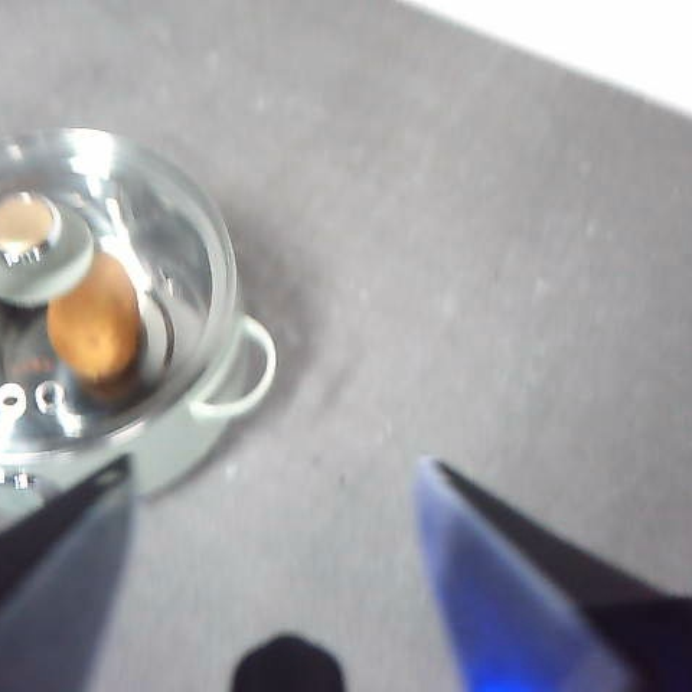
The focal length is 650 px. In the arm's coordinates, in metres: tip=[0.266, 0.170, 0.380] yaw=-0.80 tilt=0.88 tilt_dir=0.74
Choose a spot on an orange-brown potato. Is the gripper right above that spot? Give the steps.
Orange-brown potato: pixel (91, 323)
Going straight down, the gripper lands at: (247, 639)
Error right in the picture ≈ -0.116 m
Error up in the picture ≈ 0.186 m
Picture right, in the arm's axes = (cos(yaw), sin(yaw)) = (cos(-0.80), sin(-0.80)) = (0.697, -0.717)
Picture up, in the arm's axes = (-sin(yaw), cos(yaw)) = (0.717, 0.697)
Move = error right × picture right + error up × picture up = -0.116 × (0.697, -0.717) + 0.186 × (0.717, 0.697) = (0.053, 0.213) m
Target = tip + move = (0.266, 0.170) + (0.053, 0.213) = (0.319, 0.383) m
Distance to move = √(0.053² + 0.213²) = 0.219 m
Lined up (within 0.02 m)? 0.219 ≥ 0.02, so no
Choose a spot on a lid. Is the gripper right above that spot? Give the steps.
Lid: pixel (46, 296)
Going straight down, the gripper lands at: (247, 639)
Error right in the picture ≈ -0.128 m
Error up in the picture ≈ 0.169 m
Picture right, in the arm's axes = (cos(yaw), sin(yaw)) = (cos(-0.80), sin(-0.80)) = (0.697, -0.717)
Picture up, in the arm's axes = (-sin(yaw), cos(yaw)) = (0.717, 0.697)
Move = error right × picture right + error up × picture up = -0.128 × (0.697, -0.717) + 0.169 × (0.717, 0.697) = (0.032, 0.210) m
Target = tip + move = (0.266, 0.170) + (0.032, 0.210) = (0.298, 0.380) m
Distance to move = √(0.032² + 0.210²) = 0.212 m
Lined up (within 0.02 m)? 0.212 ≥ 0.02, so no
